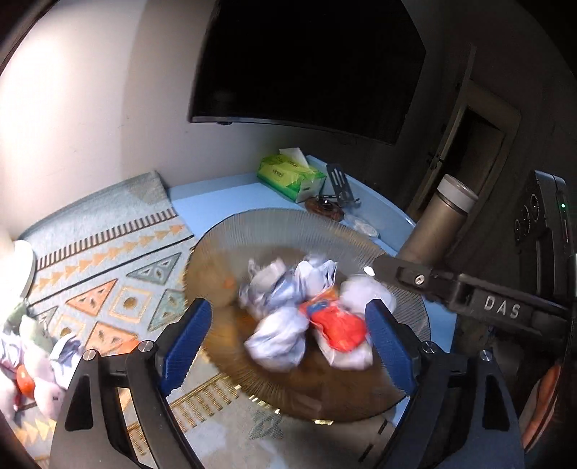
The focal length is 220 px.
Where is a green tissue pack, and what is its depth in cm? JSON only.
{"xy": [293, 179], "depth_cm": 47.0}
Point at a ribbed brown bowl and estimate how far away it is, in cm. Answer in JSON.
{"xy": [313, 391], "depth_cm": 17.6}
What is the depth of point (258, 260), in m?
0.29
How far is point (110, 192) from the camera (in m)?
0.30
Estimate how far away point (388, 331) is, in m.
0.08
